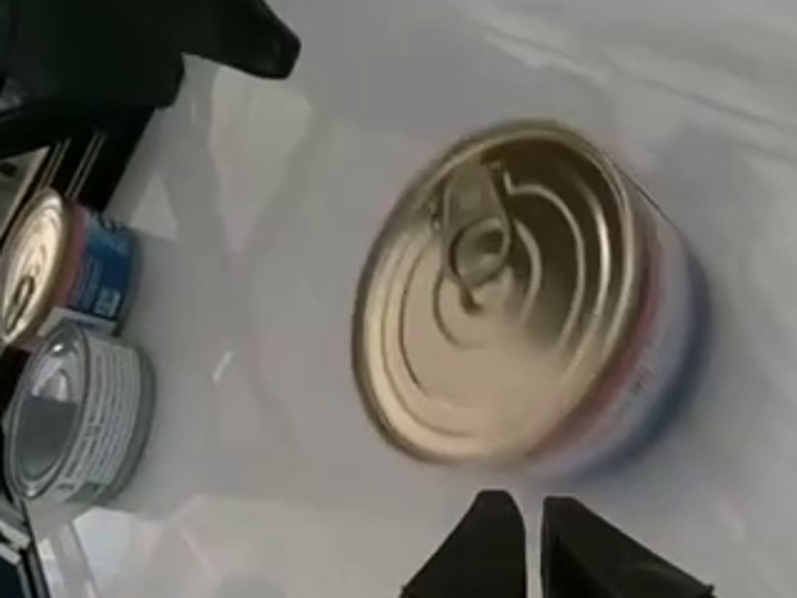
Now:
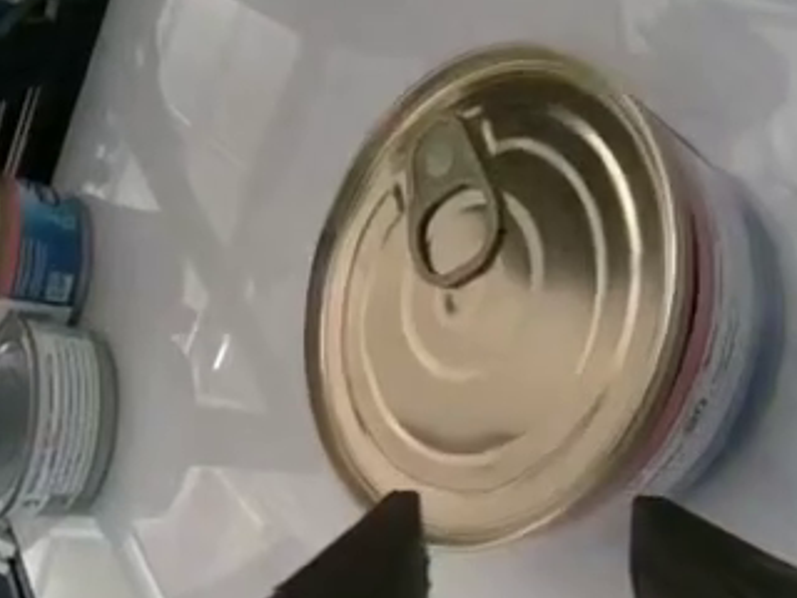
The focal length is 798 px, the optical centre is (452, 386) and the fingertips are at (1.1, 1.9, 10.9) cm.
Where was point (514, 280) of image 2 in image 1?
[517, 284]
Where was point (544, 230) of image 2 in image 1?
[543, 251]
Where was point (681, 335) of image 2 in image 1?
[632, 326]
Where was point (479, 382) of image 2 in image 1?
[483, 356]
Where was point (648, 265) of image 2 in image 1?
[615, 277]
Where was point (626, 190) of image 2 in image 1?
[605, 226]
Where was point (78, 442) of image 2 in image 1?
[115, 435]
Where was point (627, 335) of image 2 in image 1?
[594, 324]
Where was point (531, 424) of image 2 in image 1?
[517, 385]
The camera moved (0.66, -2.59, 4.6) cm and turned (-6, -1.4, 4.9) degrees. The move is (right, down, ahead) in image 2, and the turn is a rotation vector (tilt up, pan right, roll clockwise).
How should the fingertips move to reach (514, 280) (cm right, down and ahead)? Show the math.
Same point in image 1: (517, 284)
Lens distortion: small
Corrected for the turn = (517, 284) rotated by (6, 1.4, -4.9) degrees = (525, 191)
Parallax in y = 191 - 280 = -89 px
Pixels from centre = 191 - 386 = -195 px
Depth = (focal length × move down - pixels from centre × move ahead) / parallax = (798 × (-2.59) - (-195) × 4.6) / (-89) = (-2066.82 - (-897)) / (-89) = -1169.82 / (-89) = 13.1 cm
Right of the camera = (x - centre x) × depth / focal length = (514 - 452) × 13.1 / 798 = 1.0 cm
Down from the camera = (y - centre y) × depth / focal length = (280 - 386) × 13.1 / 798 = -1.7 cm
From the fingertips = (right, down, depth) - fingertips = (1.0, -1.7, 13.1) - (1.1, 1.9, 10.9) = (-0.1, -3.6, 2.2) cm
Between the fingers? no
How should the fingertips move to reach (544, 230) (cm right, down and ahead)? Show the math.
Same point in image 1: (543, 251)
Lens distortion: small
Corrected for the turn = (543, 251) rotated by (6, 1.4, -4.9) degrees = (549, 154)
Parallax in y = 154 - 230 = -76 px
Pixels from centre = 154 - 386 = -232 px
Depth = (focal length × move down - pixels from centre × move ahead) / parallax = (798 × (-2.59) - (-232) × 4.6) / (-76) = (-2066.82 - (-1067.2)) / (-76) = -999.62 / (-76) = 13.2 cm
Right of the camera = (x - centre x) × depth / focal length = (544 - 452) × 13.2 / 798 = 1.5 cm
Down from the camera = (y - centre y) × depth / focal length = (230 - 386) × 13.2 / 798 = -2.6 cm
From the fingertips = (right, down, depth) - fingertips = (1.5, -2.6, 13.2) - (1.1, 1.9, 10.9) = (0.4, -4.5, 2.3) cm
Between the fingers? no
